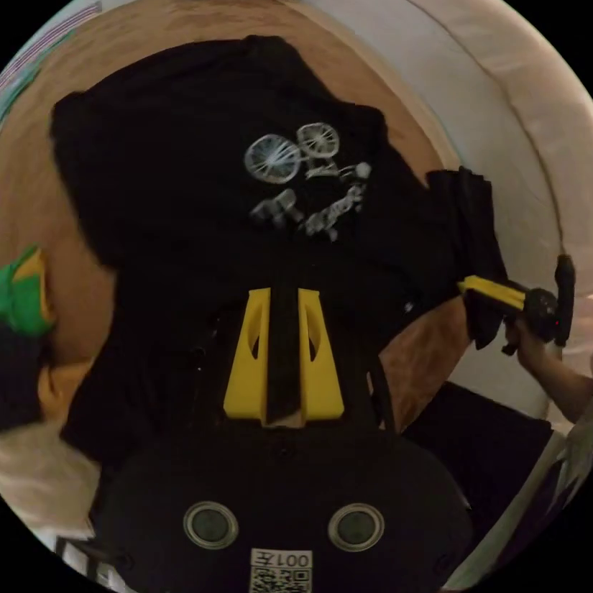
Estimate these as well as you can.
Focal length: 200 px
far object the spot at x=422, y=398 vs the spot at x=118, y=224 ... The spot at x=422, y=398
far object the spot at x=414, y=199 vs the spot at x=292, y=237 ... The spot at x=414, y=199
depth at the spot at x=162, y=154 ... 8.6 in
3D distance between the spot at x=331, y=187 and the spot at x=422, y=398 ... 17.8 in
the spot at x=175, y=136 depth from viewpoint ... 8.8 in
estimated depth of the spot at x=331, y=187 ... 12.0 in
